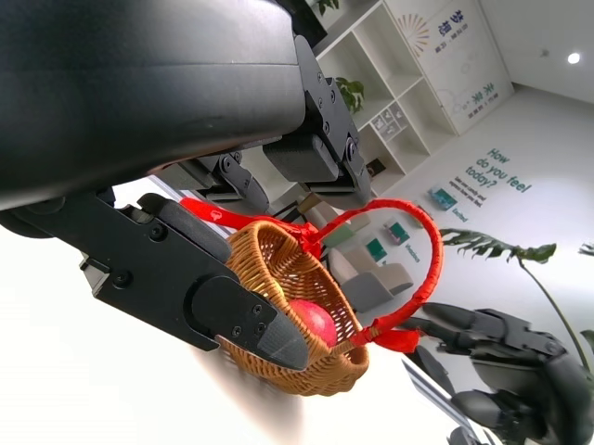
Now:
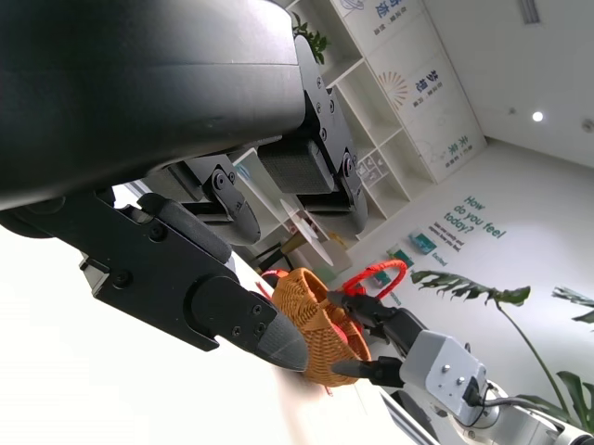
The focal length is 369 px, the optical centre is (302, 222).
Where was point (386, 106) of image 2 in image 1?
[406, 53]
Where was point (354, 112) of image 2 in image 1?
[371, 61]
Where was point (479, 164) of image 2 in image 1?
[505, 114]
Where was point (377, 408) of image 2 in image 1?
[396, 374]
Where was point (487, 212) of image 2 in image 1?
[512, 165]
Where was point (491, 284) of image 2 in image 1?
[514, 241]
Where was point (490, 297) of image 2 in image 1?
[513, 254]
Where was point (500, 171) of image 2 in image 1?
[528, 121]
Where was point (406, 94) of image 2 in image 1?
[427, 38]
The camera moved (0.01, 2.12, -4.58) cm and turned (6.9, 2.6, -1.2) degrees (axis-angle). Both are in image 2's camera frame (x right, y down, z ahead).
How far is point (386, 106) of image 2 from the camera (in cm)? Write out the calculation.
Same point in image 1: (406, 53)
Lens distortion: small
Without the rotation = (406, 53) rotated by (-6.9, -2.6, 1.2) degrees = (387, 108)
Shift in y = 108 − 106 = 2 px, too small to triangulate
Depth by eye ≈ 373.3 cm
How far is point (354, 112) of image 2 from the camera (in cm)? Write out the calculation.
Same point in image 1: (371, 61)
Lens distortion: small
Without the rotation = (371, 61) rotated by (-6.9, -2.6, 1.2) degrees = (354, 114)
Shift in y = 114 − 112 = 2 px, too small to triangulate
Depth by eye ≈ 384.4 cm
